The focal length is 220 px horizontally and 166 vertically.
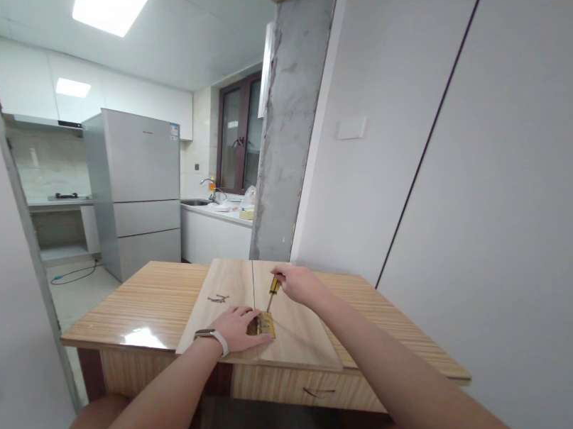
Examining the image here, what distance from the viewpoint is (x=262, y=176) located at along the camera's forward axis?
112.8cm

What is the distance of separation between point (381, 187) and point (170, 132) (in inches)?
57.36

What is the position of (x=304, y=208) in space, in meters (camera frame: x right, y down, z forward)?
(0.070, -0.038, 1.091)

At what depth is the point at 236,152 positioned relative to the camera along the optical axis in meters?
2.263

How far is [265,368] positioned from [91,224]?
220.6 centimetres

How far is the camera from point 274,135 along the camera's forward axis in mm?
1053

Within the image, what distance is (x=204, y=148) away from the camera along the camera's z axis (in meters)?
2.455

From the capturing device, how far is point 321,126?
95.9 cm

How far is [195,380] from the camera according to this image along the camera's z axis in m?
0.287

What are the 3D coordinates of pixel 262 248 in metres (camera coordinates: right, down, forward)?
(-0.139, 0.253, 1.219)

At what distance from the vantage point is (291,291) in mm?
427

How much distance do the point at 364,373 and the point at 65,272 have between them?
8.580ft

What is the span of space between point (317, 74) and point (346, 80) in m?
0.116

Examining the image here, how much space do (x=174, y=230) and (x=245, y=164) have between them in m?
1.118

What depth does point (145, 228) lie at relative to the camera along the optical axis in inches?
61.95

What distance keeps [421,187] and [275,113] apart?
69.3 centimetres

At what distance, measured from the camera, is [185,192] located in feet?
9.326

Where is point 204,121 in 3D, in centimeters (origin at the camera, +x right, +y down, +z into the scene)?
(-89.4, -134.1, 234.9)
